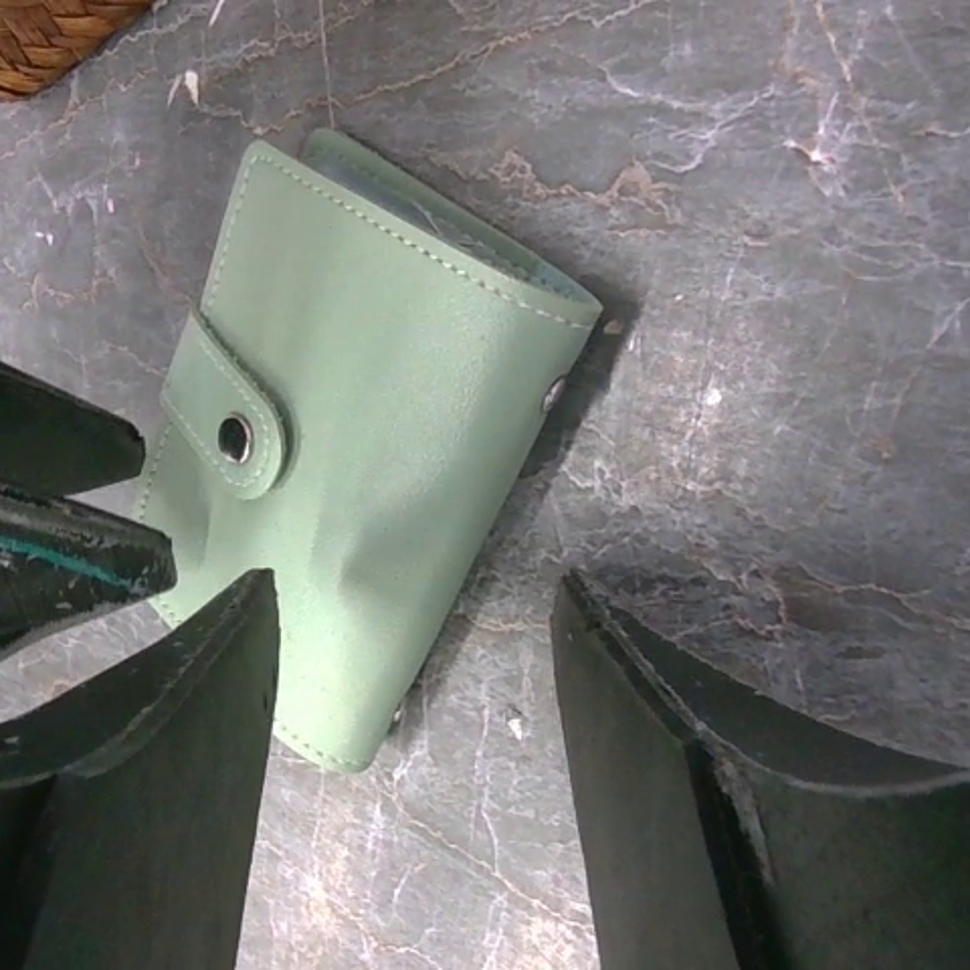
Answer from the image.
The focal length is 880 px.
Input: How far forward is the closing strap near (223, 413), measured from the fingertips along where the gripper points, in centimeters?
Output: 3.8 centimeters
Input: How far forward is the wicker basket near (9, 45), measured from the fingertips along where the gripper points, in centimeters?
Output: 13.6 centimeters
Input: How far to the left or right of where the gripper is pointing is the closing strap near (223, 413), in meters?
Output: left: 0.038 meters
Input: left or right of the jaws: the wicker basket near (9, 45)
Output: left
